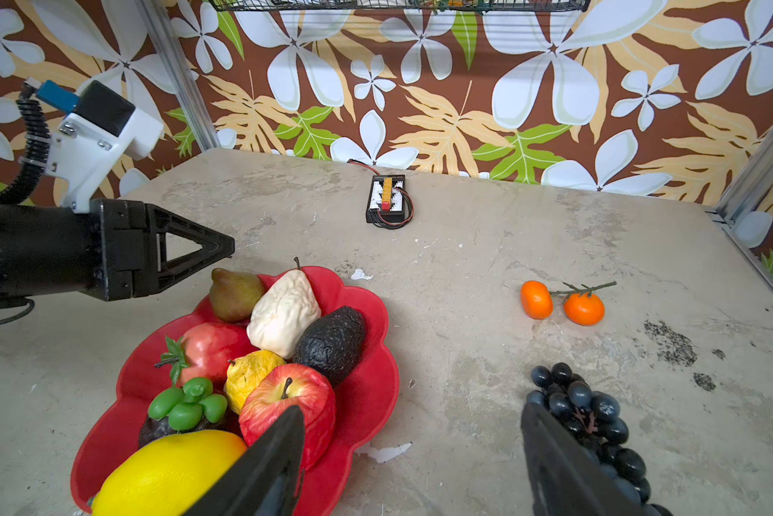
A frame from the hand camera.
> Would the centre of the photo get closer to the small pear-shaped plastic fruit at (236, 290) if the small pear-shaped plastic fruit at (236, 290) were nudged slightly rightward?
yes
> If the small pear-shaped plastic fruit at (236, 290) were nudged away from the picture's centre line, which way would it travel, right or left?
left
